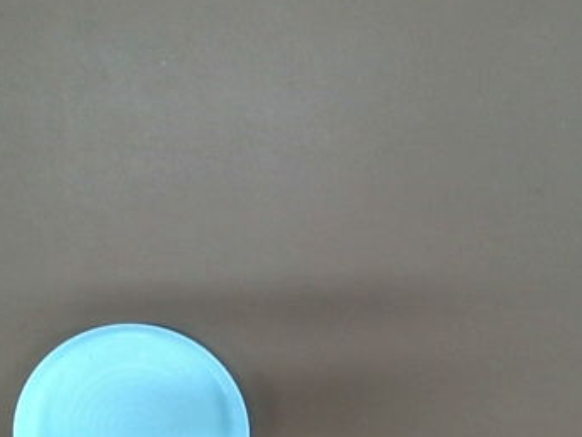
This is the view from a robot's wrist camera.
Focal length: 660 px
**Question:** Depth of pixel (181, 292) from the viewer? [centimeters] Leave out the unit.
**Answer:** 50.2

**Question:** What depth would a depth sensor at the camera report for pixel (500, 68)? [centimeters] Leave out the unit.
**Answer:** 52.6

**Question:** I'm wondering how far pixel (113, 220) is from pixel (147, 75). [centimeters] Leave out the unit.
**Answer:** 11.1

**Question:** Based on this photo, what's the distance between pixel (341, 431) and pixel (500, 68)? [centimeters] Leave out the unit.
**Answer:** 30.8

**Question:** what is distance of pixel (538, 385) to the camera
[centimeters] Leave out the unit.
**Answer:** 53.7

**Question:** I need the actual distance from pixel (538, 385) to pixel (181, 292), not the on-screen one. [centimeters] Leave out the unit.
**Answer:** 30.0

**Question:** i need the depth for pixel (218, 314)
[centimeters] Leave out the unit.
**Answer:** 50.5

